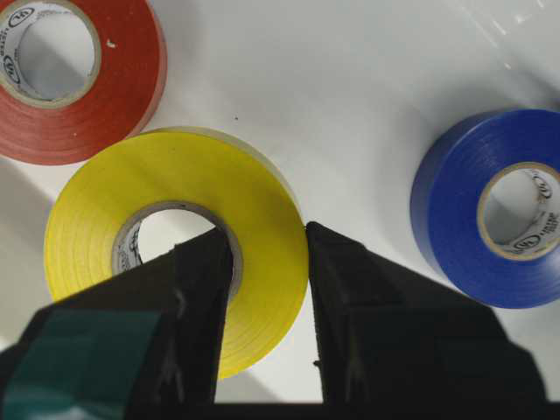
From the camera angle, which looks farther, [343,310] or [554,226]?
[554,226]

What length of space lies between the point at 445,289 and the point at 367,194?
126 mm

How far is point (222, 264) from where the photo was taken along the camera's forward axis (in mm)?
132

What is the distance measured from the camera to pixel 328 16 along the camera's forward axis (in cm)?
20.9

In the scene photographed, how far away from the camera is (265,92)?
0.212 metres

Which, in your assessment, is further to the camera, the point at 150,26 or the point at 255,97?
the point at 255,97

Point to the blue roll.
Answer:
[455,201]

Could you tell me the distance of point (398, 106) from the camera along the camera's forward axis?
0.217 metres

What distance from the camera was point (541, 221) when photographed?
22.5 cm

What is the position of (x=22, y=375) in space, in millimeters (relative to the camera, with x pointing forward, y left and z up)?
(77, 35, -21)

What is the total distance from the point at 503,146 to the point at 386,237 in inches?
2.16

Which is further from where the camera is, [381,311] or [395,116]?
[395,116]

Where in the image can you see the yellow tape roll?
(95,227)

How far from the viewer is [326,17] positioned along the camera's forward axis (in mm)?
209

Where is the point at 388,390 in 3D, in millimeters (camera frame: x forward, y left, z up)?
(78, -15, -24)

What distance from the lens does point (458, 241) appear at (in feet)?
0.688

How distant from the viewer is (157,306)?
0.090 m

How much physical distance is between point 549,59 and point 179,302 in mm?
187

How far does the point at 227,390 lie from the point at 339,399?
0.416 feet
